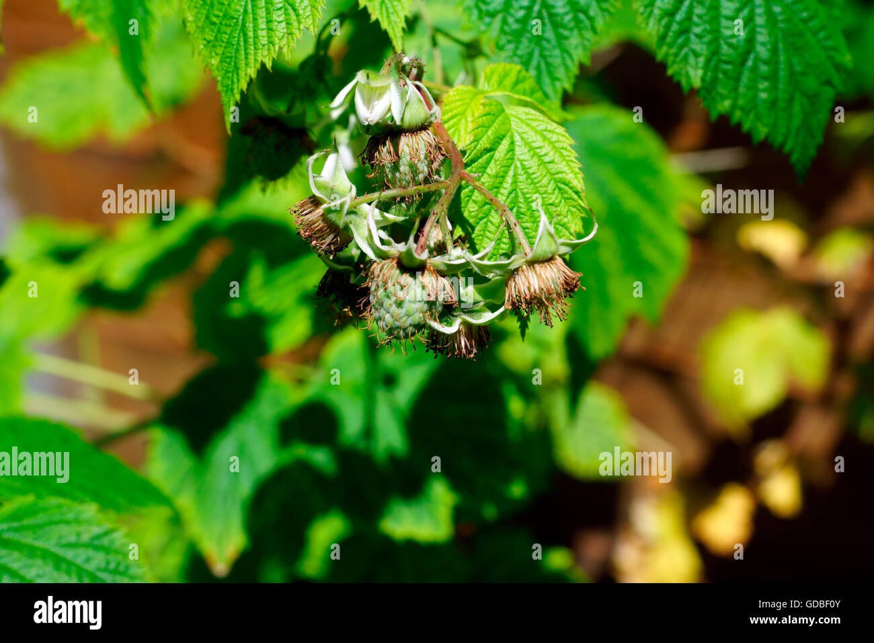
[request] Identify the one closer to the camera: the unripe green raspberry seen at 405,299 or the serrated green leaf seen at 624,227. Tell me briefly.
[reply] That's the unripe green raspberry.
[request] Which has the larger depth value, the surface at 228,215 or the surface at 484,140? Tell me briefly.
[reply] It would be the surface at 228,215.
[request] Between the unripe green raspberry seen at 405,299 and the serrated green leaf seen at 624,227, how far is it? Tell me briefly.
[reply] roughly 82 millimeters
